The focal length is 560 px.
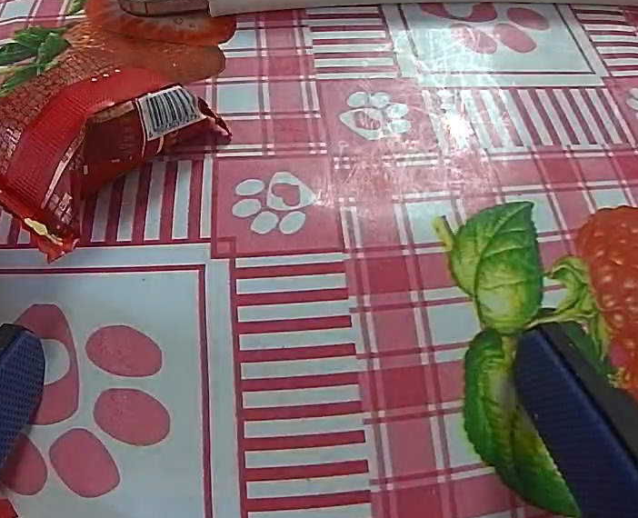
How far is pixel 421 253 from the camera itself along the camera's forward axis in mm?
198

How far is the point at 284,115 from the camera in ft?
0.739

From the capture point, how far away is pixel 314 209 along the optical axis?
20.3cm

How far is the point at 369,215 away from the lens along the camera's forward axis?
20.3 cm

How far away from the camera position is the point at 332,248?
0.643 feet

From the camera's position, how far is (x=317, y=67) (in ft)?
0.788
